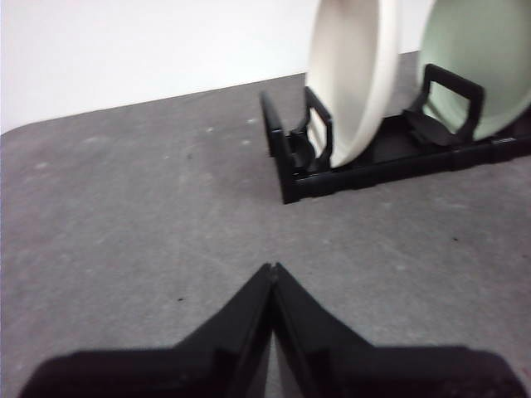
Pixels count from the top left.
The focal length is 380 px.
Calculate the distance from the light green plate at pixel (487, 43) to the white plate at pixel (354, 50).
approximately 13.3 centimeters
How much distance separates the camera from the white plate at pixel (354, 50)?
approximately 38.6 centimeters
